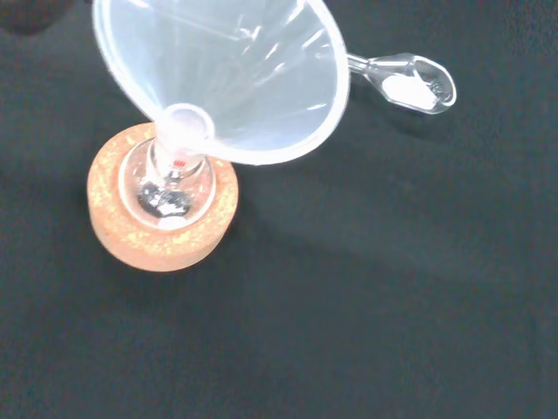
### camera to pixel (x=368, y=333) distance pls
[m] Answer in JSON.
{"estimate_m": 0.321}

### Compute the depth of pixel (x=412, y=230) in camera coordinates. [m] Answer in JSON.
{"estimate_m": 0.357}

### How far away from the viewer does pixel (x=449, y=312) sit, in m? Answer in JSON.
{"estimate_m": 0.342}

